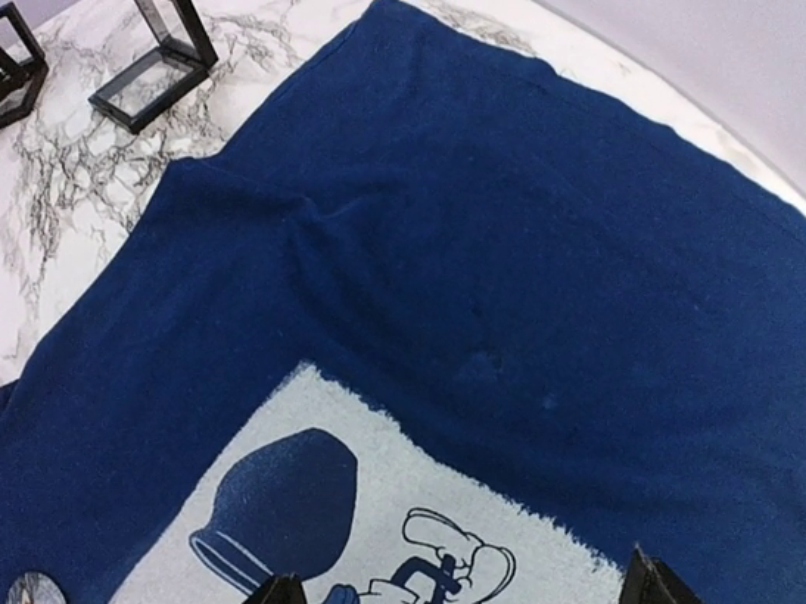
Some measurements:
[request] how far do I still have to push forward to be even with the fabric at <458, 326>
Use inches.
[reply] 5.7 in
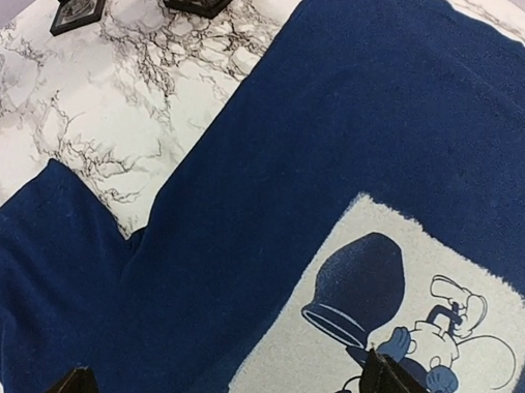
[request] how far do I still have to push forward to be even with the T-shirt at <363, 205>
Use inches.
[reply] 5.8 in
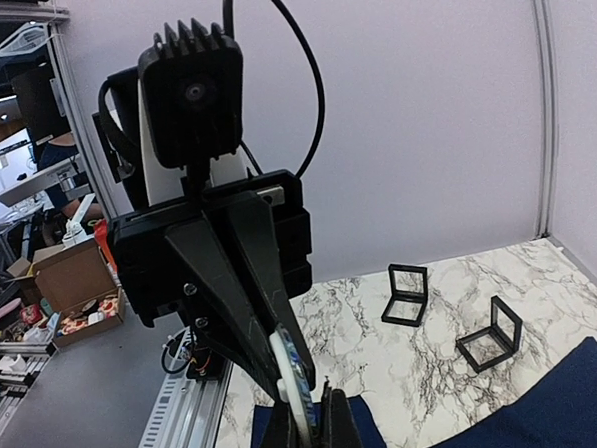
[request] how far do I still have to push forward to be even with the blue cloth at <561, 432>
Use inches.
[reply] 3.7 in
